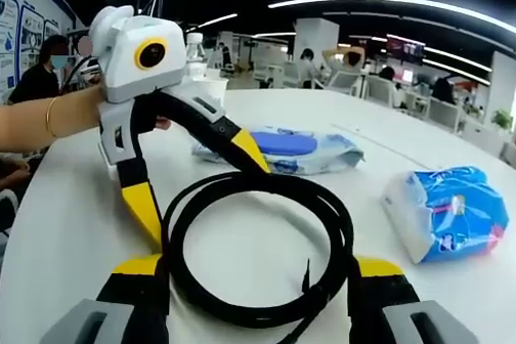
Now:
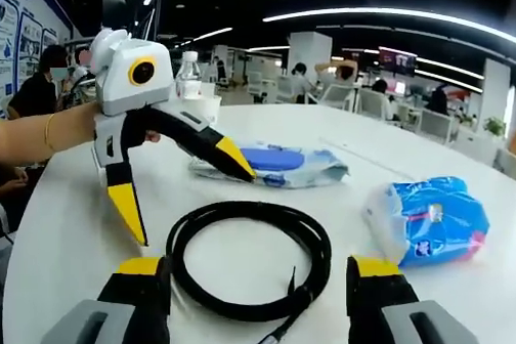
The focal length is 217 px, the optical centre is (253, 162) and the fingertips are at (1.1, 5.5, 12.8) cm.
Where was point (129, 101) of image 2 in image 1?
[137, 87]
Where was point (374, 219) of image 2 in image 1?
[394, 210]
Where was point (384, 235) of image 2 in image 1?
[407, 228]
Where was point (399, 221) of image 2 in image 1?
[424, 213]
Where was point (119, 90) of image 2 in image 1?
[125, 75]
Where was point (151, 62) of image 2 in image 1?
[160, 43]
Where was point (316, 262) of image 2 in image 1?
[334, 255]
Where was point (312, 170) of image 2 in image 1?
[326, 155]
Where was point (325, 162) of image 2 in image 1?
[340, 147]
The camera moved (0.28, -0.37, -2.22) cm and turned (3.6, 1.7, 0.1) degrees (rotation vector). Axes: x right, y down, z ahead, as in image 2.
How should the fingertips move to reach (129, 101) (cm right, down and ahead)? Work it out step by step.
Match in image 1: (137, 87)
Lens distortion: too large to triangulate
Estimated depth ≈ 16.8 cm
Right of the camera ≈ -11.3 cm
Down from the camera ≈ -5.5 cm
Offset = (right, down, depth) - fingertips = (-11.3, -5.5, 16.8) - (1.1, 5.5, 12.8) = (-12.4, -11.0, 4.0) cm
If I closed now, would that point be between the fingertips? no
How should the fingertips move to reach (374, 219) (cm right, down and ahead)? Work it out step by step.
Match in image 1: (394, 210)
Lens distortion: too large to triangulate
Estimated depth ≈ 19.2 cm
Right of the camera ≈ 12.3 cm
Down from the camera ≈ 5.8 cm
Offset = (right, down, depth) - fingertips = (12.3, 5.8, 19.2) - (1.1, 5.5, 12.8) = (11.2, 0.3, 6.4) cm
If I closed now, would that point be between the fingertips? no
